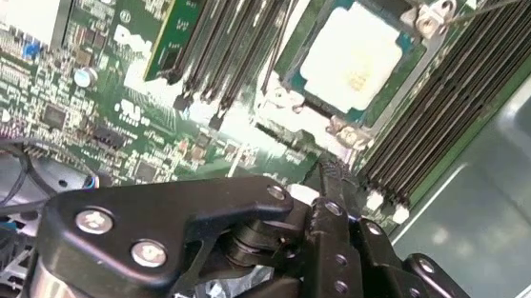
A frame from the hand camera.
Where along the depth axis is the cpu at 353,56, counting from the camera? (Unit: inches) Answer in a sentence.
The range from the camera to the cpu at 353,56 is 8 inches.
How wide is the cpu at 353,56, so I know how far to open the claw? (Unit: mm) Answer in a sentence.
To grasp the cpu at 353,56, the gripper must open about 43 millimeters.
